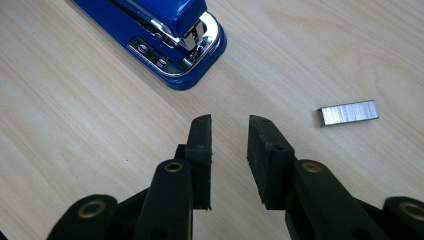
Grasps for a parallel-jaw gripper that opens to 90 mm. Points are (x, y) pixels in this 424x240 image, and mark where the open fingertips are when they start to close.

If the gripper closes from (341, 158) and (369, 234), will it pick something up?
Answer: No

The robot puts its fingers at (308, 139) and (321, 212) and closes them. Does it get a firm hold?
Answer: No

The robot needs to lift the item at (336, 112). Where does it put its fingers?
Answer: [[338, 90], [350, 140]]

